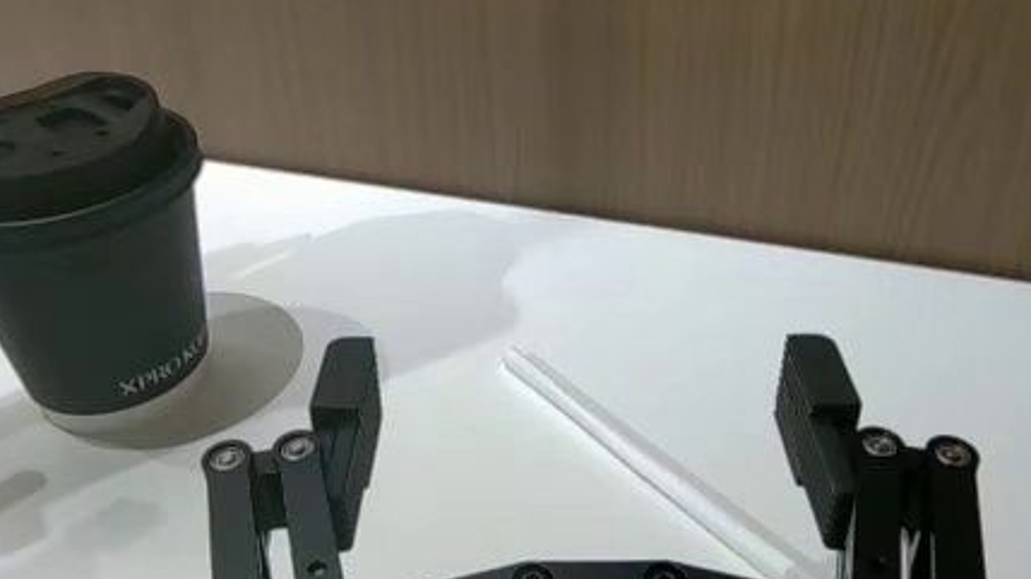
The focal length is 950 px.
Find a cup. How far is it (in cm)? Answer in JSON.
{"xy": [51, 188], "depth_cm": 28.3}
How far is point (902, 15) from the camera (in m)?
0.36
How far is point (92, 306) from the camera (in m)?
0.30
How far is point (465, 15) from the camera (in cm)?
42.6
